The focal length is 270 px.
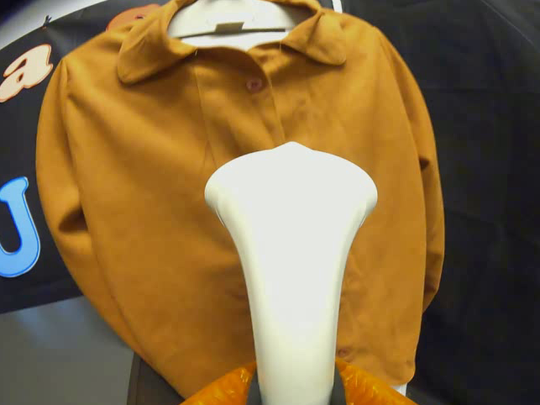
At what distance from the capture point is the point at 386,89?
27.7 cm

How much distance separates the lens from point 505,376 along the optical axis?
0.393 m

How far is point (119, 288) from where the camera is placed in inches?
8.39

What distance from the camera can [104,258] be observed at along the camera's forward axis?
0.696 ft

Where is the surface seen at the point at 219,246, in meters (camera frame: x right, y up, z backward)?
(-0.047, -0.046, -0.250)

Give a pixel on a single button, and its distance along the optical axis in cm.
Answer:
(255, 85), 23.8 cm

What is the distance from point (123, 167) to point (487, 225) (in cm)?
75.0

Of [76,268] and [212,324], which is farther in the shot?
[212,324]

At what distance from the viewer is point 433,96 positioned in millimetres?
665

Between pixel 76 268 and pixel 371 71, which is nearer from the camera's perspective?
pixel 76 268

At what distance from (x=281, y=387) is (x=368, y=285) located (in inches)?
8.61

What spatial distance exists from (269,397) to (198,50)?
0.969ft

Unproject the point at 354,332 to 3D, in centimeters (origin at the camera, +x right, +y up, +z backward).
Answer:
(9.7, -17.1, -27.4)

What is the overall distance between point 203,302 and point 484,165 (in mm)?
708

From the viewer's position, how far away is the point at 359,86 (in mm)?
268

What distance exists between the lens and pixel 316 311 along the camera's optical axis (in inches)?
4.04

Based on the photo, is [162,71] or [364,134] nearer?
[162,71]

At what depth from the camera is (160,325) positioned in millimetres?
221
